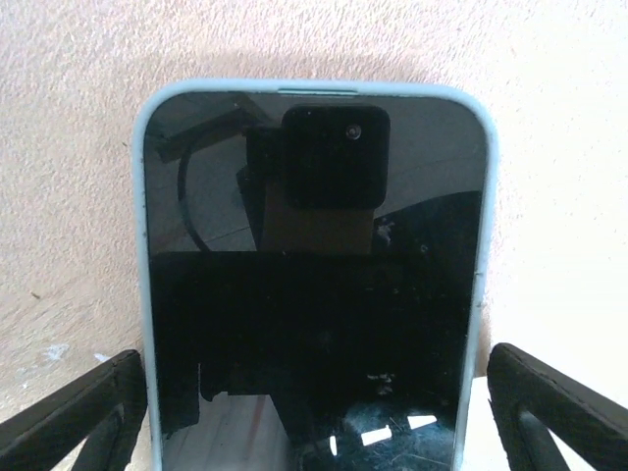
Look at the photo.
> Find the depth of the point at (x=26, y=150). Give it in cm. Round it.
9 centimeters
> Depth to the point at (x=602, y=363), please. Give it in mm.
98 millimeters
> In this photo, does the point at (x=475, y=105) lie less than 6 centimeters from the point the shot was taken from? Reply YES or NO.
NO
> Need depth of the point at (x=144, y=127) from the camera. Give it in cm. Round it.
8 centimeters
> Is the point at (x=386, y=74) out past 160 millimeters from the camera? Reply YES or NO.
NO
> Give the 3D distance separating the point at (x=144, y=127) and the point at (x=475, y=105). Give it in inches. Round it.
3 inches
